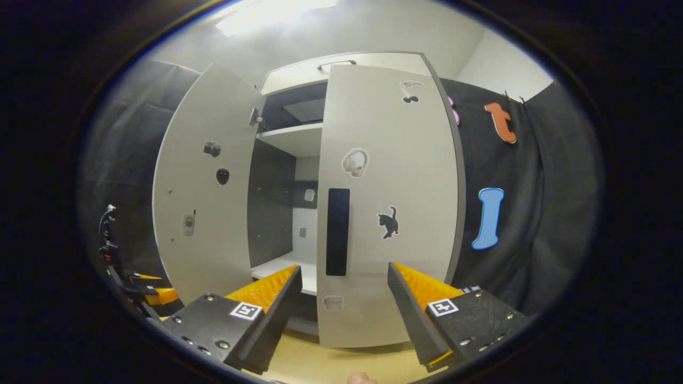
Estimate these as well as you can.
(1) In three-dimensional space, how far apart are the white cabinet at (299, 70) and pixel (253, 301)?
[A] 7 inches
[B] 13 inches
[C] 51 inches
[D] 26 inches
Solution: [D] 26 inches
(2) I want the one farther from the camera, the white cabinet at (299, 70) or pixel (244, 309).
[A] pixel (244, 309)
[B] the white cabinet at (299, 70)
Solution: [B] the white cabinet at (299, 70)
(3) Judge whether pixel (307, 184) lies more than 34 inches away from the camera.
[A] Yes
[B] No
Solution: [B] No
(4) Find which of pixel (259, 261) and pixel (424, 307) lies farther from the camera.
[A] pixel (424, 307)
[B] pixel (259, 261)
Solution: [B] pixel (259, 261)
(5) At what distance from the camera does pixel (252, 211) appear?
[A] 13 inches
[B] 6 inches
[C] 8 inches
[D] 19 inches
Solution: [D] 19 inches
